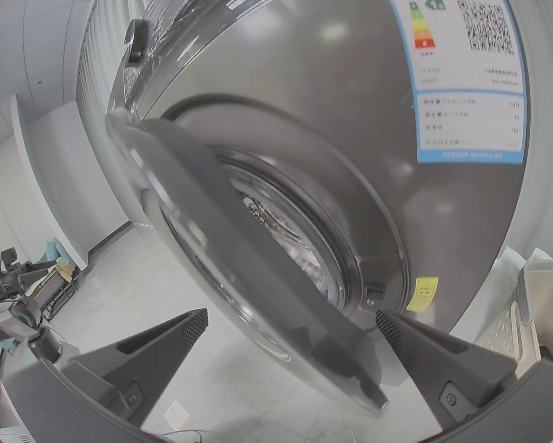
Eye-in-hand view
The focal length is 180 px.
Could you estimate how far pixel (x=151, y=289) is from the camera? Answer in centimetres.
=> roughly 110.2 centimetres
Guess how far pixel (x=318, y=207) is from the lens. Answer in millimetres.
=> roughly 149 millimetres
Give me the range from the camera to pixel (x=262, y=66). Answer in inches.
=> roughly 3.7 inches
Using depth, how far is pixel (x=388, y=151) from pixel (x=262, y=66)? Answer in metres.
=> roughly 0.096 metres
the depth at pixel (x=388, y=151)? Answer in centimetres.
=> roughly 8.8 centimetres
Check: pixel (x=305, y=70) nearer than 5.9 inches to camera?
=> yes
